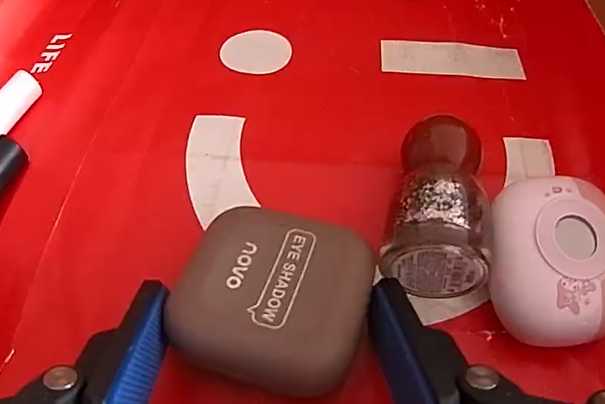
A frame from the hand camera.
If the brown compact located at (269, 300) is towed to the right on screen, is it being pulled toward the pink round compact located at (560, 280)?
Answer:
Yes.
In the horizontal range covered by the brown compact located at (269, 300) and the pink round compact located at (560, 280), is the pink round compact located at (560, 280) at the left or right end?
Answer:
Right.
